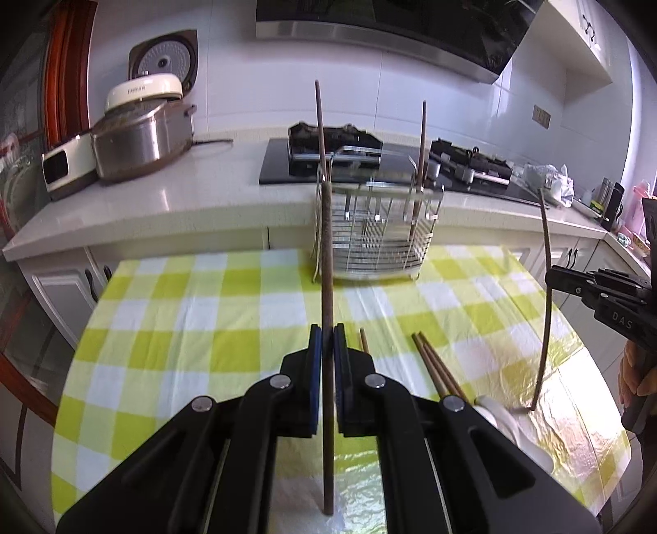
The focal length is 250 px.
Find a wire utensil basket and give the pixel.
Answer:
(376, 230)

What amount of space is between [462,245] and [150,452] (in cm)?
55.0

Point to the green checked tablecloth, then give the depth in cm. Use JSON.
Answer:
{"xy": [185, 312], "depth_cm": 29.2}

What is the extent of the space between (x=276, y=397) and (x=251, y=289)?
0.913 ft

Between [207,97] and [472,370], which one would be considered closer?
[472,370]

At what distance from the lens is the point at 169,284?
328 mm

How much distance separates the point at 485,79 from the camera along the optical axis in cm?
64.1

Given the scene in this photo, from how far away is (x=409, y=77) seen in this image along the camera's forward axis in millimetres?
707

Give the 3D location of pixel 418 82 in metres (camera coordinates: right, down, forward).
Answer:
(0.344, -0.709, 0.721)

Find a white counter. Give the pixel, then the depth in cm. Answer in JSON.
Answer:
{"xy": [164, 193], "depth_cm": 36.8}

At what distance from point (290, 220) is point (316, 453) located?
29.6 centimetres

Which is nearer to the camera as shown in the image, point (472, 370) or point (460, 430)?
point (460, 430)

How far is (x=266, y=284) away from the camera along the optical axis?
13.71 inches

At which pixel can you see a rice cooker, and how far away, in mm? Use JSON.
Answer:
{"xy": [142, 136], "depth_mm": 395}

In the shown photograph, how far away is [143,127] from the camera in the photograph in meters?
0.384

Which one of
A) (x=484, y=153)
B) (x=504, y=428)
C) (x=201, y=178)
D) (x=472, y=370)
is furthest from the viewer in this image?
(x=484, y=153)

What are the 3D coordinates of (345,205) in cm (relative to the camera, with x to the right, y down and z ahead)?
(1.9, -7.1, 27.4)

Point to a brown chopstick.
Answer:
[327,230]

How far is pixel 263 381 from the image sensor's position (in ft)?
0.260

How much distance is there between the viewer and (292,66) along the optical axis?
2.102ft

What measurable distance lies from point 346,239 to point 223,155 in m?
0.469

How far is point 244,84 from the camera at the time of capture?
0.651m
